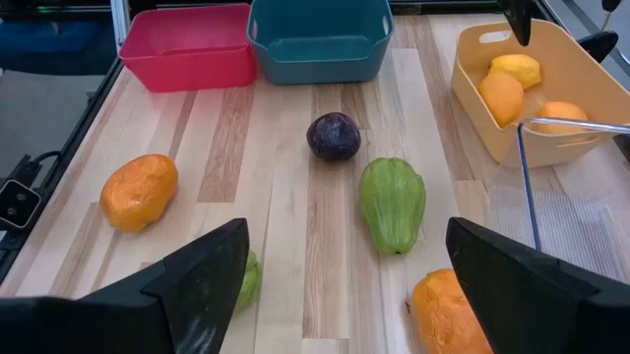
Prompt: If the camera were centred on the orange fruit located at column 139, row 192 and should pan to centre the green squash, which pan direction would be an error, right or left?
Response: left

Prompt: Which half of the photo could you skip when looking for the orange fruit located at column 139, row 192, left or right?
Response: right

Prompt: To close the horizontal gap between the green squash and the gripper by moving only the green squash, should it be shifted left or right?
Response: left

